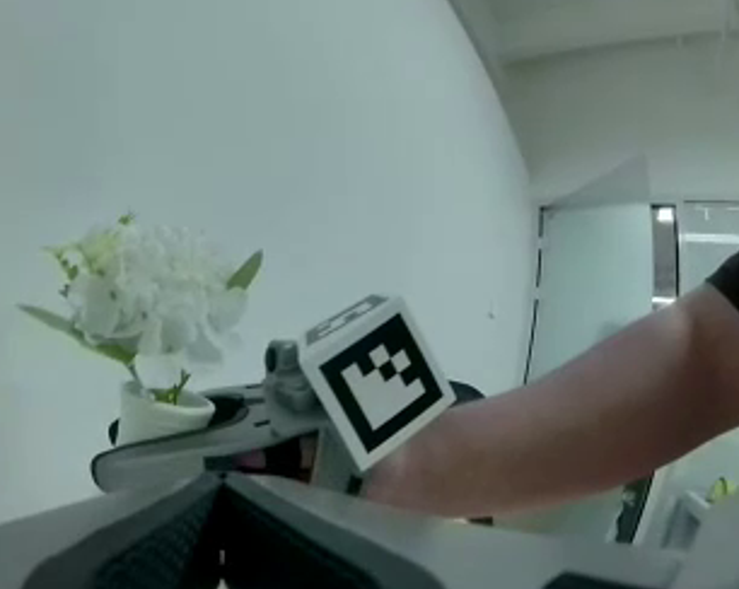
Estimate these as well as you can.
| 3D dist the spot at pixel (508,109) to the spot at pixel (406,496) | 3078 mm |
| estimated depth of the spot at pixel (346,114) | 717 mm |
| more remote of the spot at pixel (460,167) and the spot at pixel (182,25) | the spot at pixel (460,167) |
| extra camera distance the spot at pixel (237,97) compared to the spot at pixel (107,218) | 159 mm |
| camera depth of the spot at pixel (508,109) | 2722 mm |
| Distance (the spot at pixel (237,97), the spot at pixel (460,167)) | 961 mm |
